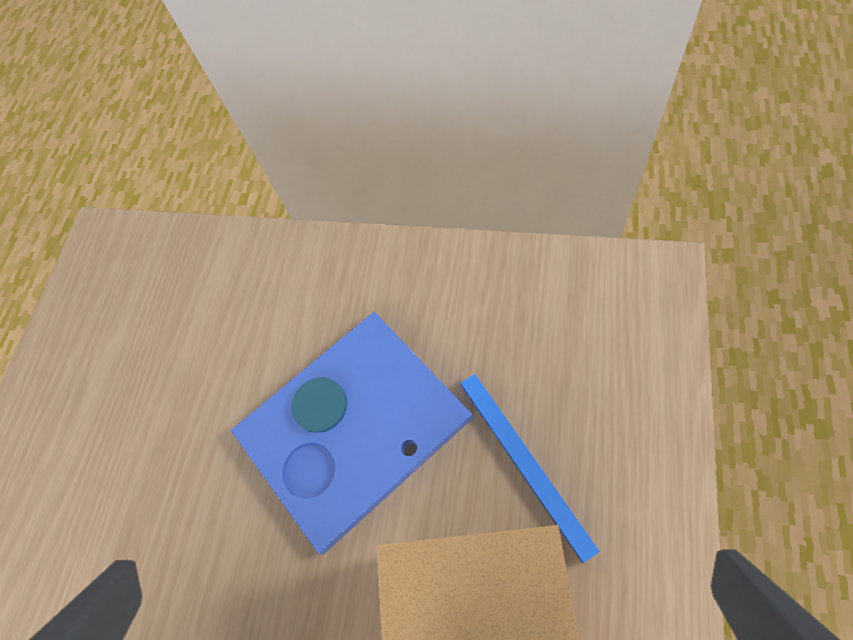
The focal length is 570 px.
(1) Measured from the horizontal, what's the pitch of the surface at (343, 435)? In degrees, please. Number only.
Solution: 0
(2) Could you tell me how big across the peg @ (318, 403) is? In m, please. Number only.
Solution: 0.045
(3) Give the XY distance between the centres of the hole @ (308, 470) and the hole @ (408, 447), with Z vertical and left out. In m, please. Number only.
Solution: 0.081
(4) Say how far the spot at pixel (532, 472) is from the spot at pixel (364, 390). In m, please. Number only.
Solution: 0.149
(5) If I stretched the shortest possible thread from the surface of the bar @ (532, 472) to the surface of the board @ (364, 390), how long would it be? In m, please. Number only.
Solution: 0.007
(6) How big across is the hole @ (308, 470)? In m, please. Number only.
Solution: 0.043
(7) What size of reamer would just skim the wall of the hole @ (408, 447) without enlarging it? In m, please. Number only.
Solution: 0.013
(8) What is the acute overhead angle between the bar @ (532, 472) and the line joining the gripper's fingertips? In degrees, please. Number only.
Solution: 59
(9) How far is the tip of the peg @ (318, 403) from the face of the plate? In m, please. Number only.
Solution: 0.006
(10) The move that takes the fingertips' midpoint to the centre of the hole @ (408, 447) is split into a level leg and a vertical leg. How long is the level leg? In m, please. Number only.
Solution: 0.108
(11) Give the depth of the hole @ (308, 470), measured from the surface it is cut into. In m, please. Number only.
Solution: 0.007
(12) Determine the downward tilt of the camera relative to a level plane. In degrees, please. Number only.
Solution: 65
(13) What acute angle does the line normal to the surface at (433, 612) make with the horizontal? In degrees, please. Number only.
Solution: 90
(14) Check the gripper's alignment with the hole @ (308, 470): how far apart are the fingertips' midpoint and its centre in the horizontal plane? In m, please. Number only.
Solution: 0.156
